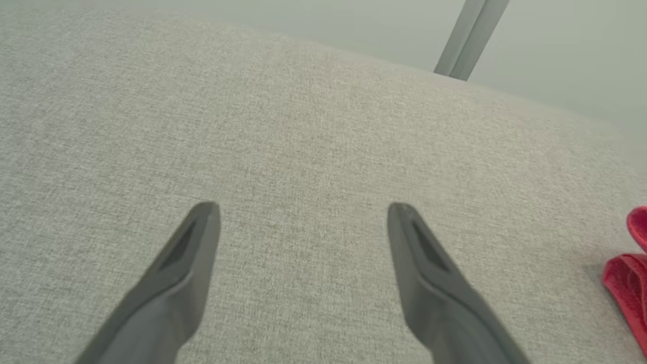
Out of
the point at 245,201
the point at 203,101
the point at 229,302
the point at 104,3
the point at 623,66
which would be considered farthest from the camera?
the point at 623,66

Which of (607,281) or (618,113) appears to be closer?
(607,281)

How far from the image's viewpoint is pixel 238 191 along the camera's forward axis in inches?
8.60

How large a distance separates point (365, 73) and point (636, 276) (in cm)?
23.7

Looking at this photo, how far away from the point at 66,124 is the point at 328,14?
536 millimetres

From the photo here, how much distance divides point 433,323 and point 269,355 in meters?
0.098

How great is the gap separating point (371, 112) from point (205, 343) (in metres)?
0.211

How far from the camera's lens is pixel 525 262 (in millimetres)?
237

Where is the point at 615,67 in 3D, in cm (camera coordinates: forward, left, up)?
(72.3, -48.2, 19.0)

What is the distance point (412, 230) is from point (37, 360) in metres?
0.138

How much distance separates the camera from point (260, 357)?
16.0 cm

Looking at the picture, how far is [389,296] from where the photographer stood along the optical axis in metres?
0.196

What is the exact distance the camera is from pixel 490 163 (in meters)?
0.305

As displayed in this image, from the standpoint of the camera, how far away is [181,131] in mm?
242

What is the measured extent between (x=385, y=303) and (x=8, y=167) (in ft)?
0.630

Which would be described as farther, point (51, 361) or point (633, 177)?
point (633, 177)

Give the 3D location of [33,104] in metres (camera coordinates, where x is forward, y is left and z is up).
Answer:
(0.228, 0.167, 0.045)

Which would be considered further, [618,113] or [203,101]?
[618,113]

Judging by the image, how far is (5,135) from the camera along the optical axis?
0.206 metres

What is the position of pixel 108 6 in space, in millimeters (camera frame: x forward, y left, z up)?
(352, 187, 153)

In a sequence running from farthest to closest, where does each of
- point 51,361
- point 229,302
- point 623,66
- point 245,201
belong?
1. point 623,66
2. point 245,201
3. point 229,302
4. point 51,361

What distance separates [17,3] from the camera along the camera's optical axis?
0.322 metres

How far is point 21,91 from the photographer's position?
0.770 feet
